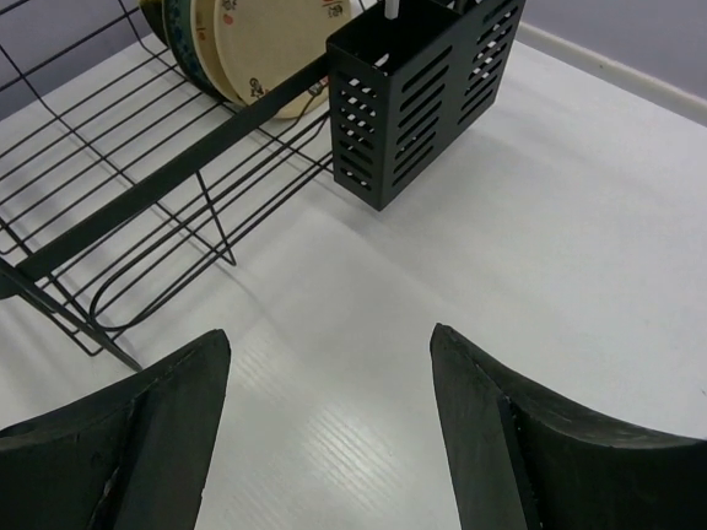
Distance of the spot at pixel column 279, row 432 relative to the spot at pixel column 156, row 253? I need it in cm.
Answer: That's roughly 18 centimeters.
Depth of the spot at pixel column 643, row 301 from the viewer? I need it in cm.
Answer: It's 36 centimeters away.
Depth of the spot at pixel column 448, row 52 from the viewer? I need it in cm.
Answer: 29 centimeters from the camera.
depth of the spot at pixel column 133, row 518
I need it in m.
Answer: About 0.08 meters.
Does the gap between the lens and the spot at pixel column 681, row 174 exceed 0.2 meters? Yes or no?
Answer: yes
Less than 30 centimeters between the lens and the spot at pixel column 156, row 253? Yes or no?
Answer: no
